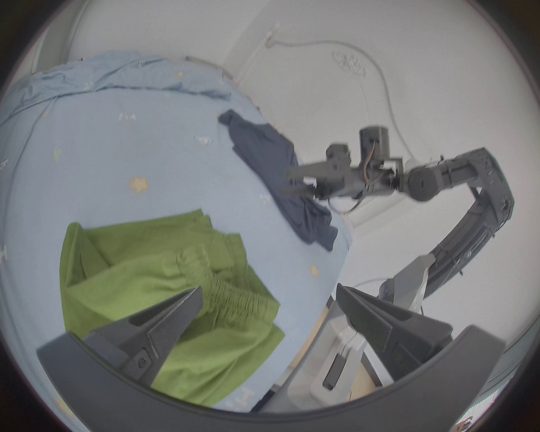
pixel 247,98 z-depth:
791 millimeters
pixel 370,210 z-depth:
617 millimeters
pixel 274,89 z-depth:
747 millimeters
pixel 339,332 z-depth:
270 millimeters
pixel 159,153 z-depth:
262 millimeters
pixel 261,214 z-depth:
362 millimeters
